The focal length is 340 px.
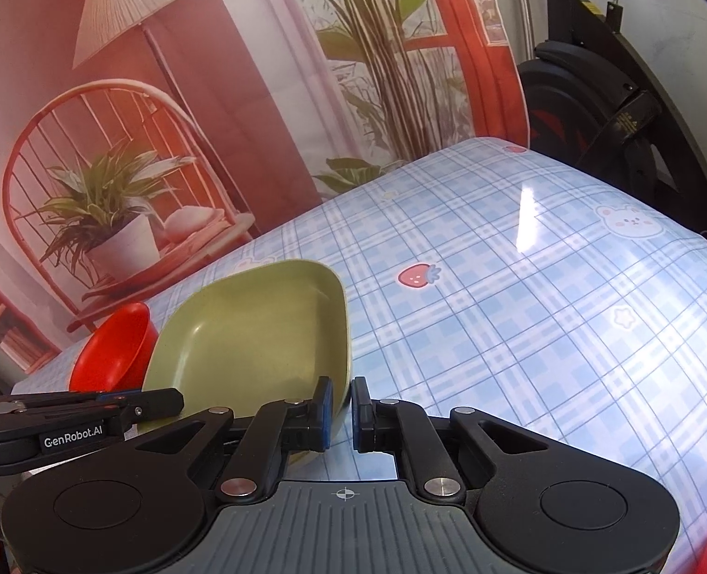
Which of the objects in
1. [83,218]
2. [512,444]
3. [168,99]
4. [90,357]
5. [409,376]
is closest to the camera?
[512,444]

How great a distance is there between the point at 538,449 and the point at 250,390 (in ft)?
0.529

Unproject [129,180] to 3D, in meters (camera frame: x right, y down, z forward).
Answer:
(-0.333, -0.165, 0.422)

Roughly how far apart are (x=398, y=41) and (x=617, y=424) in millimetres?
509

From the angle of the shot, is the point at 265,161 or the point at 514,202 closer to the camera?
the point at 514,202

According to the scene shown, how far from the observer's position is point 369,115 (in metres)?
0.476

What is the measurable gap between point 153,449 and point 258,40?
48.1 centimetres

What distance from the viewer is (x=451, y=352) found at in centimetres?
19.2

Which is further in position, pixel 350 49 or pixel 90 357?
pixel 350 49

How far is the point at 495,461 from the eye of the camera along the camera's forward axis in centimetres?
6.0

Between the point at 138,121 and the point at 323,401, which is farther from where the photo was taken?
the point at 138,121

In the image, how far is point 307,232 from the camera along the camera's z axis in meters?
0.348

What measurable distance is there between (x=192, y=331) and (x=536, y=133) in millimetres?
728

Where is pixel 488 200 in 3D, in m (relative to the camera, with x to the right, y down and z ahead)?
(0.118, -0.077, 0.281)

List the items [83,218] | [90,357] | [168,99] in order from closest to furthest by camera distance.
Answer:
[90,357] → [168,99] → [83,218]

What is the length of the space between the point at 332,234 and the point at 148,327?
0.603 feet

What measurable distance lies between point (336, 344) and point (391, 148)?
42.4 cm

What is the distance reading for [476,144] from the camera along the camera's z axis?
1.209 ft

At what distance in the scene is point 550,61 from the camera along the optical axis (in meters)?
0.459

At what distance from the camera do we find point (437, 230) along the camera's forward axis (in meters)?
0.275

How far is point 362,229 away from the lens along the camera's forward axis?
31.3 cm

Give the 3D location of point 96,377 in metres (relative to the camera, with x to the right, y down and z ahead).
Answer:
(-0.251, 0.085, 0.261)

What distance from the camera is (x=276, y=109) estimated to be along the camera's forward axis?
17.25 inches
